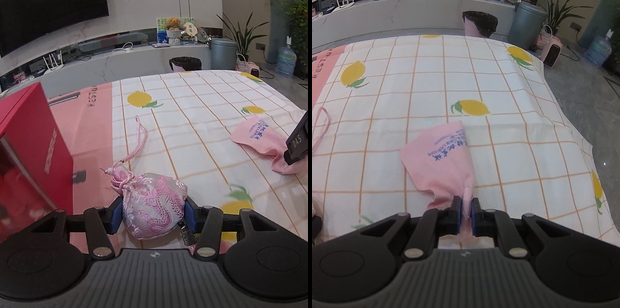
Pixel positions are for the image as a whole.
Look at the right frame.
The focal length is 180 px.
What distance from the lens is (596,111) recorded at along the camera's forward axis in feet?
3.287

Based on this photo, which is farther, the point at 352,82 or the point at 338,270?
the point at 352,82

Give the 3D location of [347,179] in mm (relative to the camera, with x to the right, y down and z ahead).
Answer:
(-125, 26, 155)

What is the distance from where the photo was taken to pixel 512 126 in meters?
0.214

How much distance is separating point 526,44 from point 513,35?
0.131m

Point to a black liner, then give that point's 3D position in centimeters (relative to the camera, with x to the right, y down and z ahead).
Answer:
(480, 21), at (9.0, -85.2, 90.3)

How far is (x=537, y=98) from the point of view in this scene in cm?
26.2

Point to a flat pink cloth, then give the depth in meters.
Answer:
[441,161], 0.152 meters

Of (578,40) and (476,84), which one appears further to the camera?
(578,40)

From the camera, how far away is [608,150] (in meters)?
0.837

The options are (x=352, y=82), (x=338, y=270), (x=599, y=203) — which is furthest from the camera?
(x=352, y=82)

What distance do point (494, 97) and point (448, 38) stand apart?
19.2cm

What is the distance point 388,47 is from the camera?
27.3cm

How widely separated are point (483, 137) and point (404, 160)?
0.092 metres

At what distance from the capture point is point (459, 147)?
0.507 ft

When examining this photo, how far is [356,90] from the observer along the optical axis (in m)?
0.216

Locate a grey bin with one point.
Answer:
(526, 24)

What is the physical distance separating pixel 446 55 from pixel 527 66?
0.538ft

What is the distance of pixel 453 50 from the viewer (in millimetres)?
293

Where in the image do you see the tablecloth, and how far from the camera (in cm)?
(493, 70), 27.6 cm

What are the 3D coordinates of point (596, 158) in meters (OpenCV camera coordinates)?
(0.714, 0.015, 0.783)
